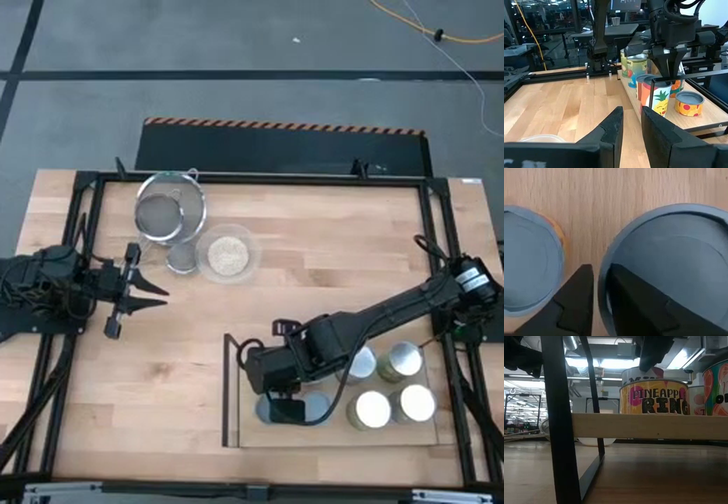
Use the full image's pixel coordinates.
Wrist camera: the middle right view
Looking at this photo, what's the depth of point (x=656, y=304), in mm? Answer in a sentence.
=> In camera coordinates, point (x=656, y=304) has a depth of 73 millimeters.
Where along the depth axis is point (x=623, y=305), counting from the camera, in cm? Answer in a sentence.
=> Point (x=623, y=305) appears at a camera distance of 8.8 centimeters.
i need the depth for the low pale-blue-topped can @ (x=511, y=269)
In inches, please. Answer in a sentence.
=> The range from the camera to the low pale-blue-topped can @ (x=511, y=269) is 5.8 inches.
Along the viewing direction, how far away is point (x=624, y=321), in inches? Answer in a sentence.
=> From the viewpoint of this photo, point (x=624, y=321) is 3.5 inches away.
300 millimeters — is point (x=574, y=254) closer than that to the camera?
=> Yes.
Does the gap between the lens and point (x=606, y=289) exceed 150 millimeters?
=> No.
